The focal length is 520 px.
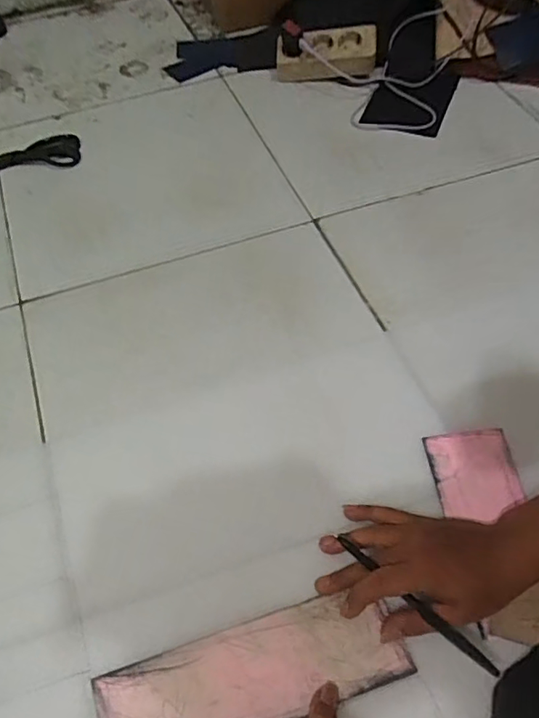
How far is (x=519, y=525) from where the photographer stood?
40.7 centimetres

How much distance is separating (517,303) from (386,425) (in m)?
0.23

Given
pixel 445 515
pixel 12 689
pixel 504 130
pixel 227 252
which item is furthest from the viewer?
pixel 504 130

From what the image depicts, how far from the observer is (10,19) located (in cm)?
104.0

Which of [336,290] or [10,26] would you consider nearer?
[336,290]

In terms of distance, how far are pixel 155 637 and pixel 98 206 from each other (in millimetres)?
562

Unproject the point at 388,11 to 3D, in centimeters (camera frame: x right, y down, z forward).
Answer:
(20.1, -60.3, 100.5)

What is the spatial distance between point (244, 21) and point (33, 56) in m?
0.40

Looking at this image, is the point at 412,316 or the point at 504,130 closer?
the point at 412,316

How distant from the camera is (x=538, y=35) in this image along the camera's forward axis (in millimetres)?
935

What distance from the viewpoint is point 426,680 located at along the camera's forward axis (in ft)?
1.31

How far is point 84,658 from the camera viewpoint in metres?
0.40

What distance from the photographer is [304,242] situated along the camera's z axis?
0.69 metres

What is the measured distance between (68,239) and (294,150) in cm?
35.3

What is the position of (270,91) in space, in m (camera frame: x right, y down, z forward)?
(-0.003, -0.421, 0.881)

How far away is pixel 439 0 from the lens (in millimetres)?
978

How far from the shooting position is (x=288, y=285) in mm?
650

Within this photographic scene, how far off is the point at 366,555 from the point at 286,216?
46.0 centimetres

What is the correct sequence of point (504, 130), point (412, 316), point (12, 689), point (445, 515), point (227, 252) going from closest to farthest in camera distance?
point (12, 689)
point (445, 515)
point (412, 316)
point (227, 252)
point (504, 130)

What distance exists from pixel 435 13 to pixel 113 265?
65.4cm

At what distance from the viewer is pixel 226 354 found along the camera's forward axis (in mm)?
583

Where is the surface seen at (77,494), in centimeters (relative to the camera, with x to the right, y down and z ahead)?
(-18.9, 13.3, 48.2)

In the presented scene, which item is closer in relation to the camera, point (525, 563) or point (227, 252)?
point (525, 563)
